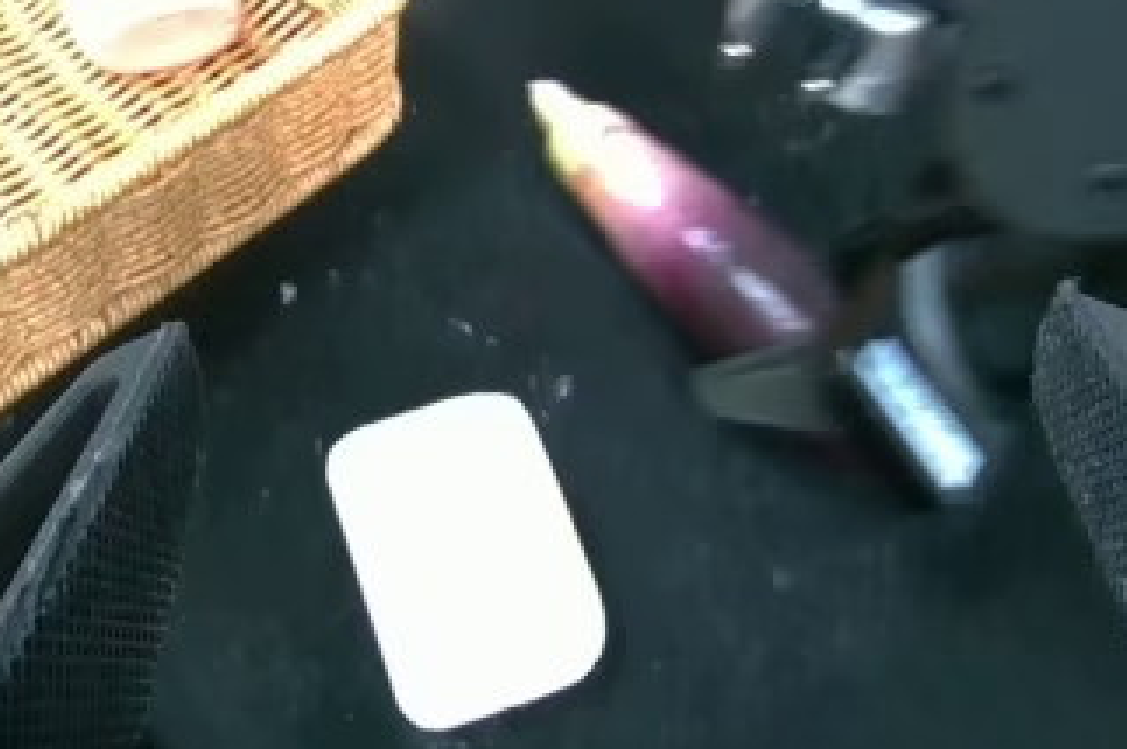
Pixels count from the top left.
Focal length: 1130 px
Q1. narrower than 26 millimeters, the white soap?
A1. No.

